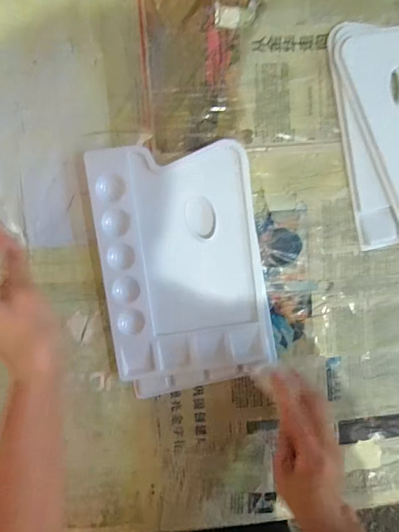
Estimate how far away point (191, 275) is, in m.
0.390
